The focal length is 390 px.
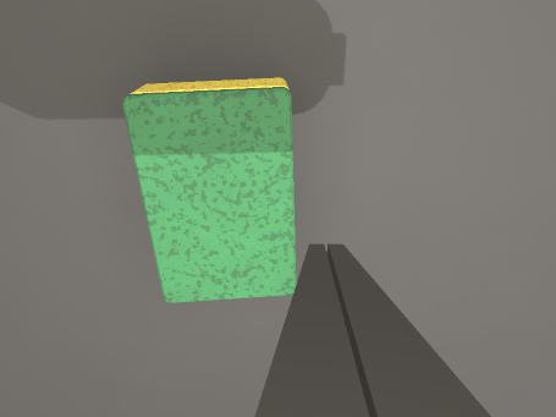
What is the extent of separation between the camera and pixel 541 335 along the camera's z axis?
248mm

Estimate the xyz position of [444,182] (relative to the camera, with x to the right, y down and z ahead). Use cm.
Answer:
(8.4, -1.3, 19.7)

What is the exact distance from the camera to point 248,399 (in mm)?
261

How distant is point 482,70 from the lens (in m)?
0.17

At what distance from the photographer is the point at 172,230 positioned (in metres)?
0.17

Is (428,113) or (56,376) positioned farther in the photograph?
(56,376)

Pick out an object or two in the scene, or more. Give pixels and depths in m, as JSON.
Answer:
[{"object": "sponge", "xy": [216, 186], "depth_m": 0.161}]

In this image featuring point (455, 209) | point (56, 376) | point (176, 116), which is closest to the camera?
point (176, 116)

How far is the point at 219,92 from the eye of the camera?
0.14 m

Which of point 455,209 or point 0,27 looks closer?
point 0,27

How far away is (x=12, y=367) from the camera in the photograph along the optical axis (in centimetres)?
23.9

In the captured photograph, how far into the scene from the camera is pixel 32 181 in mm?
187

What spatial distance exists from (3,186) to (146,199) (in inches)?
3.16

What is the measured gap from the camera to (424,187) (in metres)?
0.20

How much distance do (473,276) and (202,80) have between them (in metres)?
0.18

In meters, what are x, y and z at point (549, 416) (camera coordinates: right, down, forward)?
(0.197, 0.150, 0.285)

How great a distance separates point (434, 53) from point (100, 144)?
15.4 cm

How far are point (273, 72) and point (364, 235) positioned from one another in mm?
96
